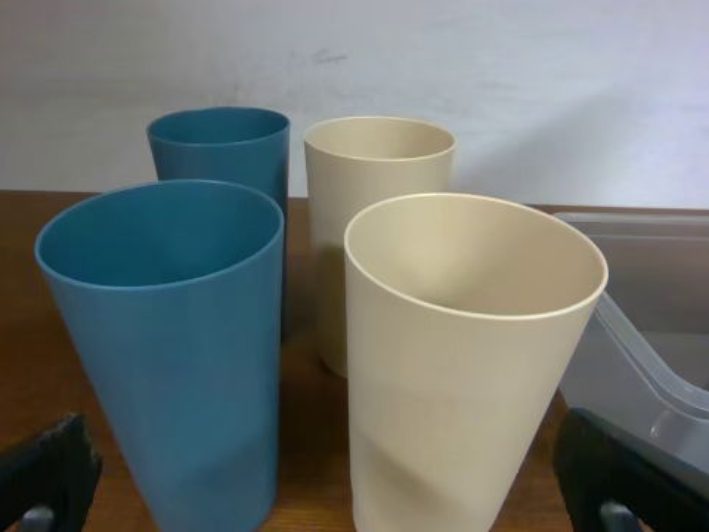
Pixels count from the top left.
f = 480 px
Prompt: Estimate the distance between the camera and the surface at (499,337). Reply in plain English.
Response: From the viewpoint of this photo, the surface at (499,337) is 13.5 cm away.

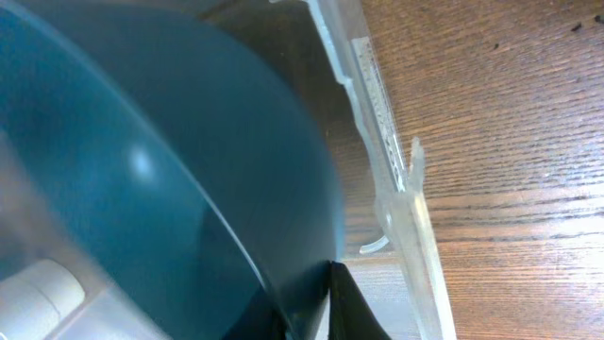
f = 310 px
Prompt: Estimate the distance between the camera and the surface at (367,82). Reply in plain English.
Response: From the viewpoint of this photo, the surface at (367,82) is 14.7 cm away.

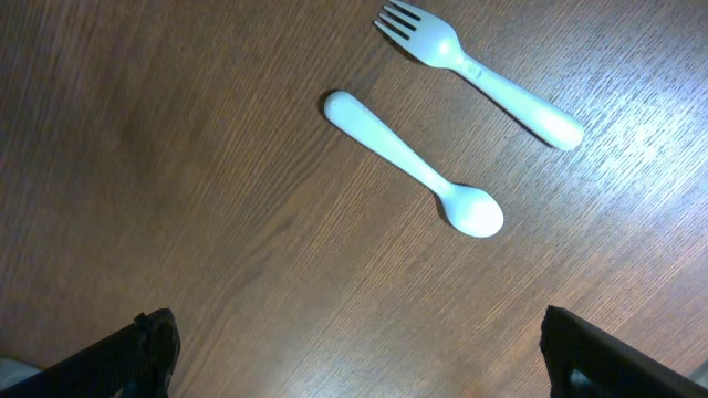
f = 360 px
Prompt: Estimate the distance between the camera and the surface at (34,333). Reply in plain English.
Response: From the viewpoint of this photo, the surface at (34,333) is 31.2 cm away.

